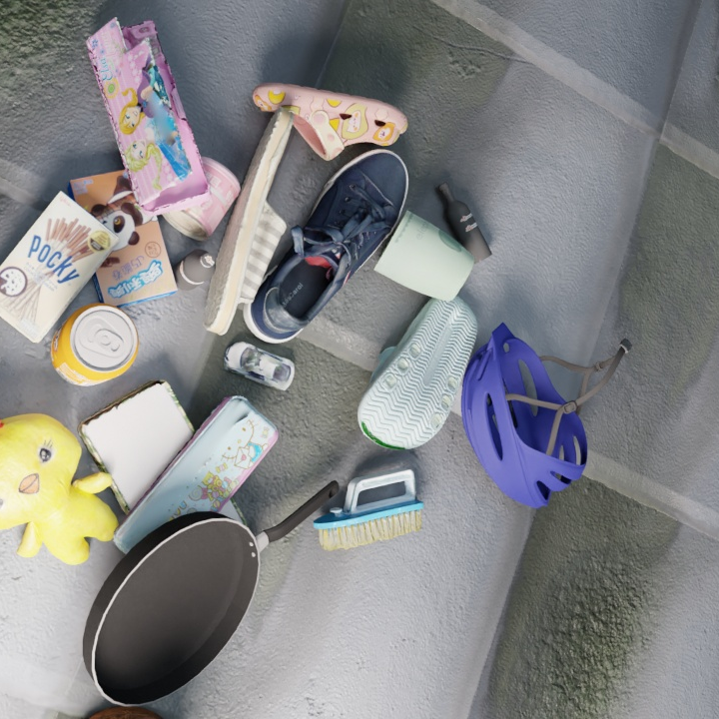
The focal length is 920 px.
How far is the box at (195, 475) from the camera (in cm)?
100.7
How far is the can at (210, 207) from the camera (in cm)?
106.8
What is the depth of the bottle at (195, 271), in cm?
103.7
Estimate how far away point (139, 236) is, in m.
1.034
